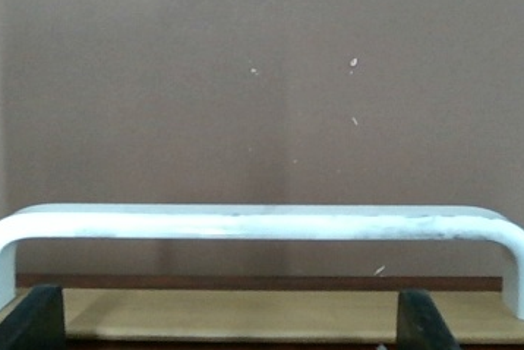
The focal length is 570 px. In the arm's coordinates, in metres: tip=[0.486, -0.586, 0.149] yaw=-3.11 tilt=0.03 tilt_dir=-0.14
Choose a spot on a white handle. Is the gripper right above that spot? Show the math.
White handle: at (258, 223)
Going straight down, the gripper lands at: (255, 192)
Error right in the image ~ 0.008 m
Error up in the image ~ 0.020 m, ignoring height (the point only appears below the landing spot because of the viewpoint)
Image right, in the arm's axes = (cos(yaw), sin(yaw)) = (cos(-3.11), sin(-3.11)) = (-1.000, -0.032)
Image up, in the arm's axes = (-sin(yaw), cos(yaw)) = (0.032, -1.000)
Move = error right * image right + error up * image up = 0.008 * (-1.000, -0.032) + 0.020 * (0.032, -1.000) = (-0.007, -0.020) m
New position = tip + move = (0.486, -0.586) + (-0.007, -0.020) = (0.479, -0.606) m
Distance to move = sqrt((-0.007)**2 + (-0.020)**2) = 0.021 m
Lined up (within 0.02 m)? 0.021 >= 0.02, so no
